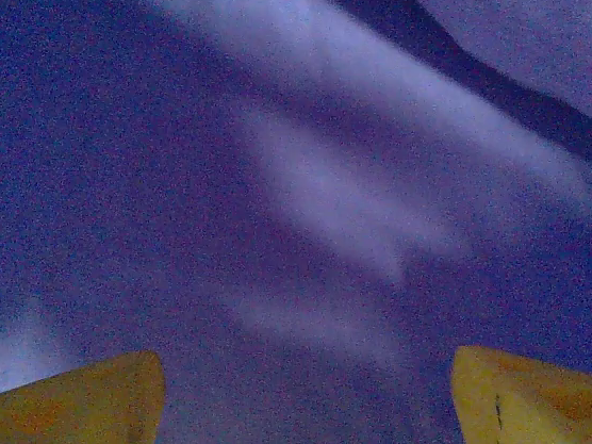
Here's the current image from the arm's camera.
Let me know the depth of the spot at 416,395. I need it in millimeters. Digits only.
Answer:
133
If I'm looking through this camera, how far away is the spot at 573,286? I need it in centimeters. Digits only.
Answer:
16.1
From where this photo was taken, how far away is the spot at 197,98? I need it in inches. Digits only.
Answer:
5.8
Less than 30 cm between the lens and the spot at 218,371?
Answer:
Yes
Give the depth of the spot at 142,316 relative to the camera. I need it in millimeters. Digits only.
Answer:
121
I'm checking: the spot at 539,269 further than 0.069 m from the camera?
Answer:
Yes
